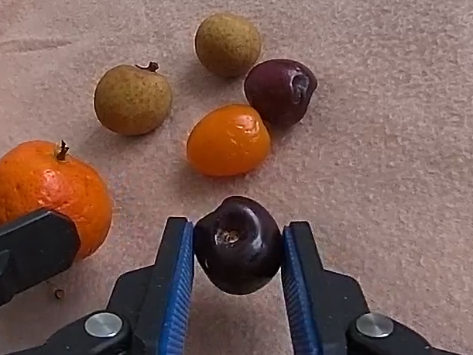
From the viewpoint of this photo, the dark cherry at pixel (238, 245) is 11.2 cm away.
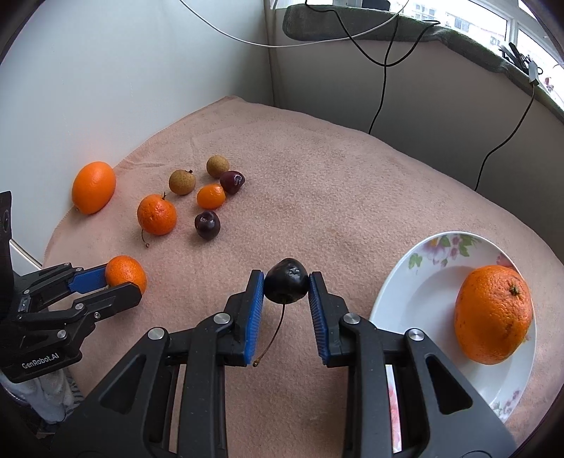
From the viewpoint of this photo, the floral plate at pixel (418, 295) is 12.5 cm away.
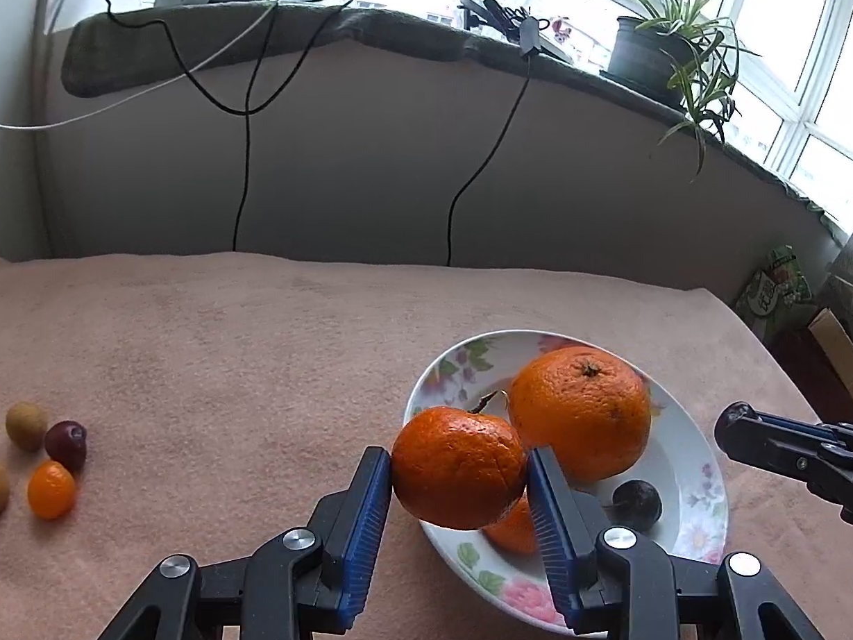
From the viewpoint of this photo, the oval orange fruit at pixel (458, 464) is 10.7 cm away.
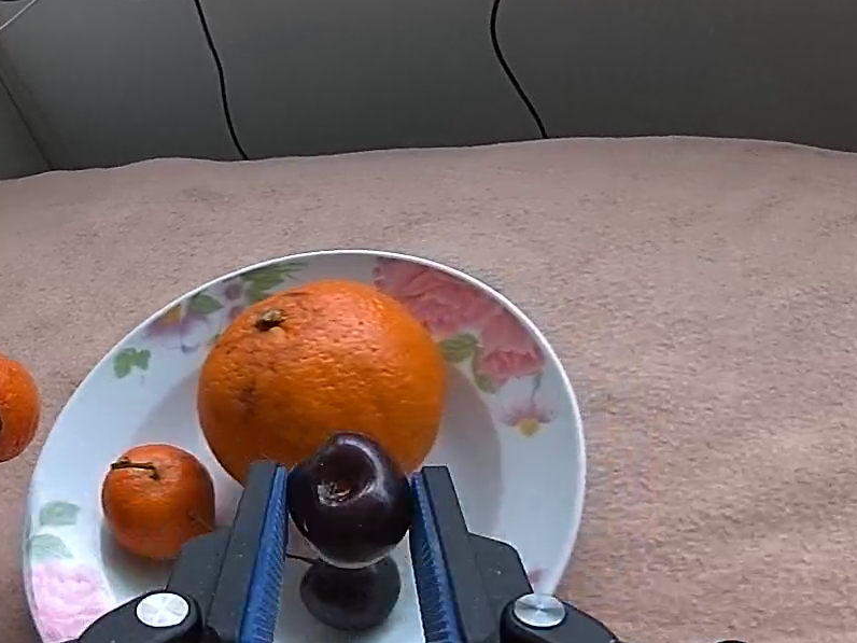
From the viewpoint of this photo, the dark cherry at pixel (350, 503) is 11.1 cm away.
